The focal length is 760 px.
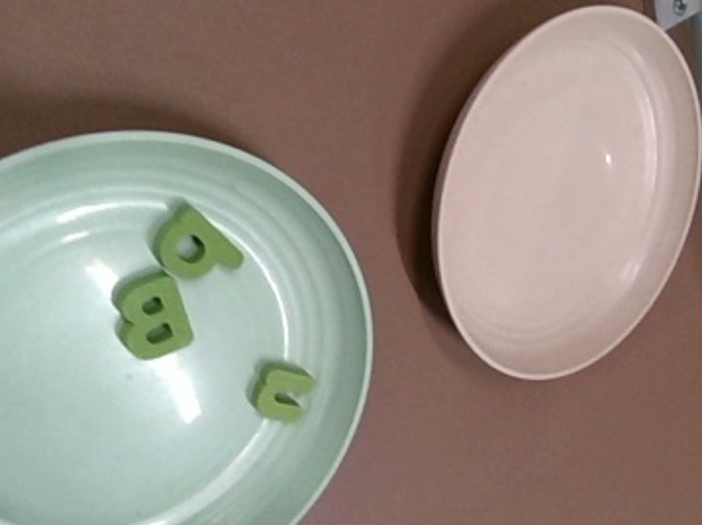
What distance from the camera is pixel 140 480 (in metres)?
0.325

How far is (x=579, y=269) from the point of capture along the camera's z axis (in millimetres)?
436

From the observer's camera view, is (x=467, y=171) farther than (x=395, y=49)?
Yes

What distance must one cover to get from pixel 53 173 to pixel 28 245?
29mm

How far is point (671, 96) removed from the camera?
0.416m

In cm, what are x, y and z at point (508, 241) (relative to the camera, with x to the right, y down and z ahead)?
(8.5, -1.1, 40.1)

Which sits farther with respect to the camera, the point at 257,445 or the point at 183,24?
the point at 257,445

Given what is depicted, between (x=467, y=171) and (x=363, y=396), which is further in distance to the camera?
(x=467, y=171)

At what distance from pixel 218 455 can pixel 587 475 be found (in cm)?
28.8

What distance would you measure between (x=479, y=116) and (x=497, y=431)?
7.56 inches

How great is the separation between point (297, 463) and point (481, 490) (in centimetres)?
15.3

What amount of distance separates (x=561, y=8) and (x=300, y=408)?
237mm

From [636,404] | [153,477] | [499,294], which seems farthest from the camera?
[636,404]

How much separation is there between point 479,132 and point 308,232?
0.350 ft

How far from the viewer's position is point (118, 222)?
0.292m

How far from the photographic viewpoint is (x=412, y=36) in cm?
34.2

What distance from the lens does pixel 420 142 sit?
36.0 centimetres

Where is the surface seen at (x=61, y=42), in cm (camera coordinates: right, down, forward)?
(-9.5, -7.3, 27.1)

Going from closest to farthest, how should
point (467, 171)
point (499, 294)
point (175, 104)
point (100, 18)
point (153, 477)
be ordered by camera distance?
1. point (100, 18)
2. point (175, 104)
3. point (153, 477)
4. point (467, 171)
5. point (499, 294)

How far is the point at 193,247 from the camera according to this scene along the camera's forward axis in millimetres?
307

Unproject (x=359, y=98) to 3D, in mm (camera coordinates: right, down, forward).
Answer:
(5, -71, 336)

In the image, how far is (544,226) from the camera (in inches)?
16.24

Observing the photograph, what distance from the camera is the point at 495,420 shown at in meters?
0.441
